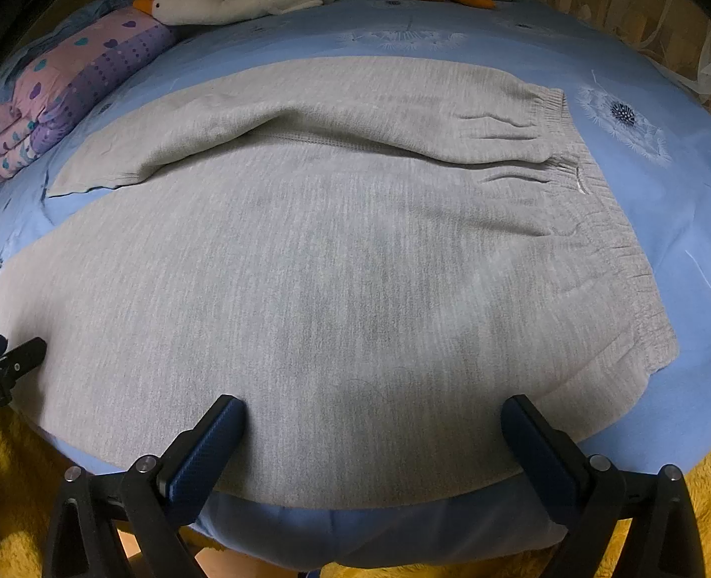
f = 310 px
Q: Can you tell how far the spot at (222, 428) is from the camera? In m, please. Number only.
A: 0.086
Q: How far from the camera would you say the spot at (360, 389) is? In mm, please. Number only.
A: 104
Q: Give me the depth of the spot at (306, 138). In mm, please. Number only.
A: 178
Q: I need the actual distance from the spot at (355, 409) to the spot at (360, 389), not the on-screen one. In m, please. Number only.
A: 0.008
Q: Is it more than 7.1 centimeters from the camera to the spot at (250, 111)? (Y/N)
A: Y
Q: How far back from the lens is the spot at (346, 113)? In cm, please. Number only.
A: 15.9
